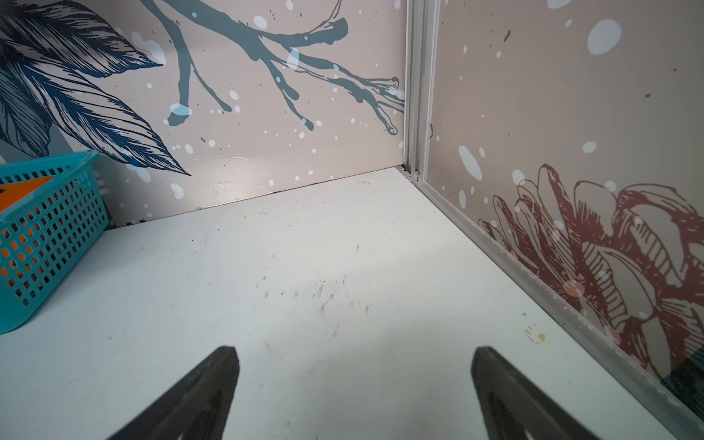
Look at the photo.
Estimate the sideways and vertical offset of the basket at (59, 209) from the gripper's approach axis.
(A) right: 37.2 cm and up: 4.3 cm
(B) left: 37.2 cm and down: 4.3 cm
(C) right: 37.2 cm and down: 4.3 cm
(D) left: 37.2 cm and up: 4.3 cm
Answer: B
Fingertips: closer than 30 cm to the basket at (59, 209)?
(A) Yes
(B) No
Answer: B
